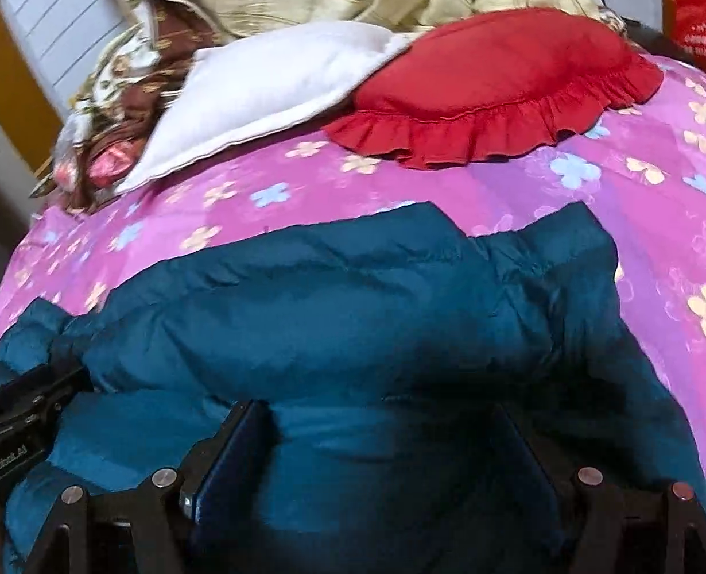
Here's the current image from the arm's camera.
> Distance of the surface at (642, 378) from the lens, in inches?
Approximately 3 in.
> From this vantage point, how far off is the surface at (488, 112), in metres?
I'd estimate 0.25 m.
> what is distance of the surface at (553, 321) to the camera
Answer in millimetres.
The surface at (553, 321) sits about 109 mm away.
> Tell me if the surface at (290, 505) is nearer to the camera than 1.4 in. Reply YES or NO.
NO
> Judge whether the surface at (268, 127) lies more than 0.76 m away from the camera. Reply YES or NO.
NO
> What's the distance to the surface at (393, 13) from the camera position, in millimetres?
That's 532 mm.
